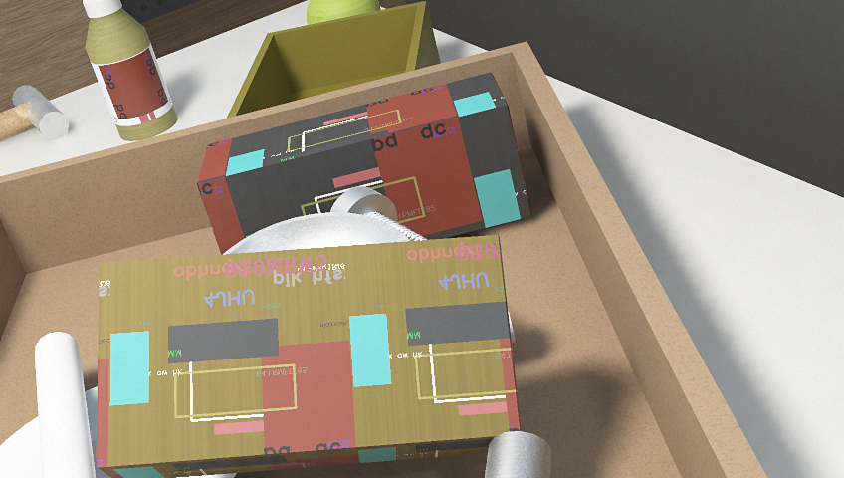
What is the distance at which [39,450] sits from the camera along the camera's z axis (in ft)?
2.062

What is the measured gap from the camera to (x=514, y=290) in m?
0.676

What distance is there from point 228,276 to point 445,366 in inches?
4.03

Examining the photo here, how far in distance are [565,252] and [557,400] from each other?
0.140 meters

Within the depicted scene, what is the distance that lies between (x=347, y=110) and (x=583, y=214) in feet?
0.679

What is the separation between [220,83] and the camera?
1104mm

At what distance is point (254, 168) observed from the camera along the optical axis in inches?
27.81

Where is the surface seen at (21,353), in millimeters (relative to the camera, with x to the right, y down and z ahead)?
(-255, 73, 744)

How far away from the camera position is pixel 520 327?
64.3 centimetres

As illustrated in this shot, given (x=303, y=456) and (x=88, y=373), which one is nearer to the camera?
(x=303, y=456)

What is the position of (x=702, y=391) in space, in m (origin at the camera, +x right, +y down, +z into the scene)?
(0.108, 0.059, 0.451)

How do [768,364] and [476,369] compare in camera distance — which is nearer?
[476,369]

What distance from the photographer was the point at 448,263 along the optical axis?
512 mm

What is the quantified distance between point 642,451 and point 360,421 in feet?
0.451

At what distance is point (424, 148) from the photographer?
2.328 ft

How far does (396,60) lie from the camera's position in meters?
1.010

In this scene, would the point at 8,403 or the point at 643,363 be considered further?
the point at 8,403
